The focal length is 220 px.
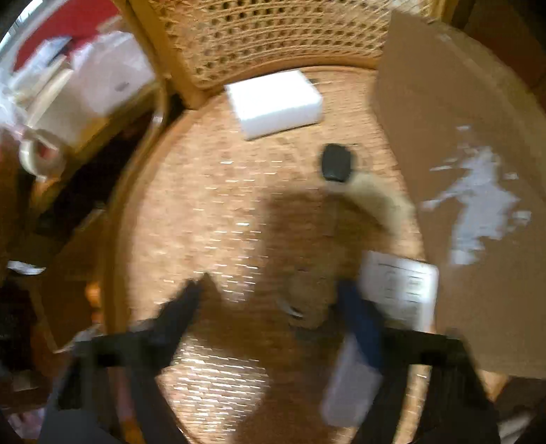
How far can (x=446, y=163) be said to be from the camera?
91mm

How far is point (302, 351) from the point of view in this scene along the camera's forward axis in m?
0.11

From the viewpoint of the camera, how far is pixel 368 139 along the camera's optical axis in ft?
0.53

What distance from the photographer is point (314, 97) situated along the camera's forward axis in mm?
141

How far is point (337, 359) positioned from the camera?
10.9cm

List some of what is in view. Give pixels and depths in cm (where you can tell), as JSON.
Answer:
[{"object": "white printed card", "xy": [400, 287], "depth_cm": 10.5}, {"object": "box wall", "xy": [465, 169]}, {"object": "white box", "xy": [275, 104], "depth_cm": 13.8}]

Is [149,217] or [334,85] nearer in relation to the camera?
[149,217]

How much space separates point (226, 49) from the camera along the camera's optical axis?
0.497ft

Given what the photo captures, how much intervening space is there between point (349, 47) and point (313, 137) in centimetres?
14.9

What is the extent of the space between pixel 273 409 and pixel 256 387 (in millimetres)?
20

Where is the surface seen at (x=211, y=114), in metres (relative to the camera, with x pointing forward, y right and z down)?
(0.185, -0.059, -0.105)

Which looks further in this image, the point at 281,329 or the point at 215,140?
the point at 215,140

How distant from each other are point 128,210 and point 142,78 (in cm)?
17.3

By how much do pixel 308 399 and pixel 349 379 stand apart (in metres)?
0.03

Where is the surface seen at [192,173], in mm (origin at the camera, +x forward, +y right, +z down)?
(160, -63, -38)

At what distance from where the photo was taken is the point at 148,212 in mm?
153

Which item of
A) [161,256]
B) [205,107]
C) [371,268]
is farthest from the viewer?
[205,107]

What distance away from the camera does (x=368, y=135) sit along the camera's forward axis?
0.16 meters
